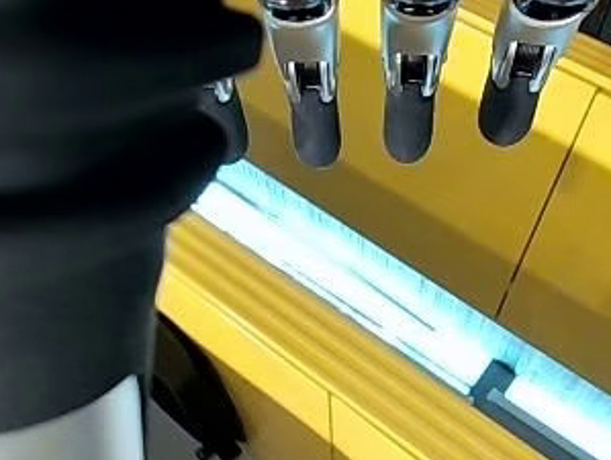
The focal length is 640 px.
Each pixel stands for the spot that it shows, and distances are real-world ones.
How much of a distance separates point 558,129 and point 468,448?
0.357 meters

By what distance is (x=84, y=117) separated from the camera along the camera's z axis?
54 mm

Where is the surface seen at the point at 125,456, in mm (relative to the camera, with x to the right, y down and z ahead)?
(-20, 26, 74)

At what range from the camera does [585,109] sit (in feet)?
1.832

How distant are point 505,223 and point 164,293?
40.4cm

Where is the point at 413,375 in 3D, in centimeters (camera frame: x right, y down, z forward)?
(6.4, 8.6, 37.1)

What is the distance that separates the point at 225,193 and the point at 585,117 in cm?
71.4

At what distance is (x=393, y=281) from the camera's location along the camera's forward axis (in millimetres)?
968

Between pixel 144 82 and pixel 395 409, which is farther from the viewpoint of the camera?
pixel 395 409

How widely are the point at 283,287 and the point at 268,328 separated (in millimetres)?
33

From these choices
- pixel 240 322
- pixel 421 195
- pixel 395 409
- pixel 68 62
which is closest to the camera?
pixel 68 62

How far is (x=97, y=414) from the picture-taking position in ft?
0.225

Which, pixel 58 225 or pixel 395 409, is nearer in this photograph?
pixel 58 225

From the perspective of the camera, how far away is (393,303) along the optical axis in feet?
3.392

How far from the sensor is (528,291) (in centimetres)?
72.8

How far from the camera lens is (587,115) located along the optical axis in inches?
22.12

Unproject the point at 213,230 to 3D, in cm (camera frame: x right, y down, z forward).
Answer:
(-6.2, 0.1, 44.7)

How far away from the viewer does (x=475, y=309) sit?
2.665 ft

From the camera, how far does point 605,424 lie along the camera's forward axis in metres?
0.821

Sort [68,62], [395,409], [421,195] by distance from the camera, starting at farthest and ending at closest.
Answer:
[421,195]
[395,409]
[68,62]

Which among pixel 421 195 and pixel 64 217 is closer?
pixel 64 217

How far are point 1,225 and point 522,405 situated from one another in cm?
98.0

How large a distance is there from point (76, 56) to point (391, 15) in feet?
0.363
